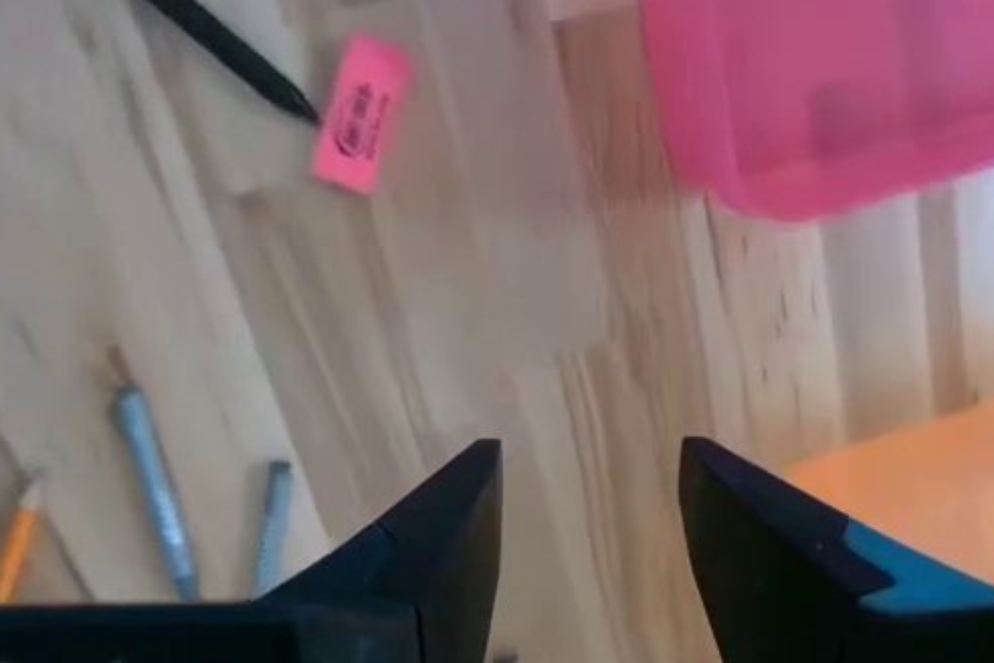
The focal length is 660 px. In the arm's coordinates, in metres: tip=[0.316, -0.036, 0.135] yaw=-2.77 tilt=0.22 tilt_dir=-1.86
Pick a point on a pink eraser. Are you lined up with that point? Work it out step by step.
Pink eraser: at (374, 75)
Going straight down, the gripper lands at: (514, 330)
Gap right in the image ≈ -0.049 m
Gap up in the image ≈ 0.089 m
Image right, in the arm's axes = (cos(yaw), sin(yaw)) = (cos(-2.77), sin(-2.77)) = (-0.932, -0.363)
Image up, in the arm's axes = (-sin(yaw), cos(yaw)) = (0.363, -0.932)
Move = gap right × image right + gap up × image up = -0.049 × (-0.932, -0.363) + 0.089 × (0.363, -0.932) = (0.078, -0.065) m
Target = tip + move = (0.316, -0.036) + (0.078, -0.065) = (0.394, -0.101) m
Distance to move = √(0.078² + (-0.065)²) = 0.102 m
Lined up (within 0.02 m)? 0.102 ≥ 0.02, so no
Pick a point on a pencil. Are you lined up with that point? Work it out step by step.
Pencil: at (21, 534)
Going straight down, the gripper lands at: (514, 330)
Gap right in the image ≈ -0.180 m
Gap up in the image ≈ -0.070 m
Image right, in the arm's axes = (cos(yaw), sin(yaw)) = (cos(-2.77), sin(-2.77)) = (-0.932, -0.363)
Image up, in the arm's axes = (-sin(yaw), cos(yaw)) = (0.363, -0.932)
Move = gap right × image right + gap up × image up = -0.180 × (-0.932, -0.363) + (-0.070) × (0.363, -0.932) = (0.142, 0.131) m
Target = tip + move = (0.316, -0.036) + (0.142, 0.131) = (0.458, 0.095) m
Distance to move = √(0.142² + 0.131²) = 0.193 m
Lined up (within 0.02 m)? 0.193 ≥ 0.02, so no
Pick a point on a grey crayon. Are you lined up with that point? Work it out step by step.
Grey crayon: at (132, 401)
Going straight down, the gripper lands at: (514, 330)
Gap right in the image ≈ -0.138 m
Gap up in the image ≈ -0.023 m
Image right, in the arm's axes = (cos(yaw), sin(yaw)) = (cos(-2.77), sin(-2.77)) = (-0.932, -0.363)
Image up, in the arm's axes = (-sin(yaw), cos(yaw)) = (0.363, -0.932)
Move = gap right × image right + gap up × image up = -0.138 × (-0.932, -0.363) + (-0.023) × (0.363, -0.932) = (0.120, 0.072) m
Target = tip + move = (0.316, -0.036) + (0.120, 0.072) = (0.436, 0.036) m
Distance to move = √(0.120² + 0.072²) = 0.140 m
Lined up (within 0.02 m)? 0.140 ≥ 0.02, so no
